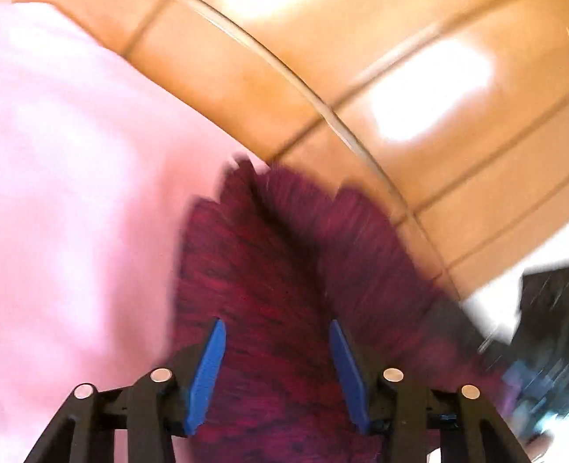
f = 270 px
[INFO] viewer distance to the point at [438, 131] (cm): 53.8
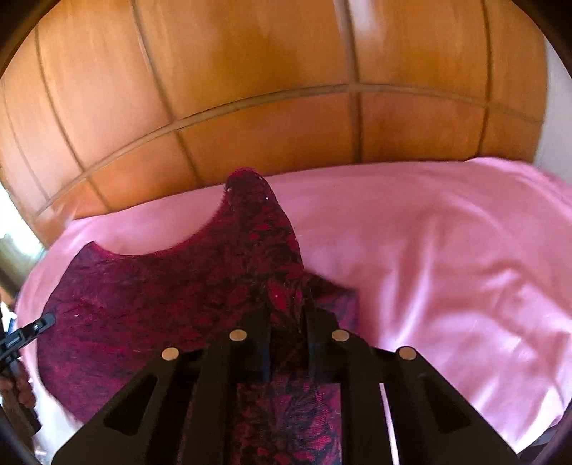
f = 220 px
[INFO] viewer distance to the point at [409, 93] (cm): 31.7
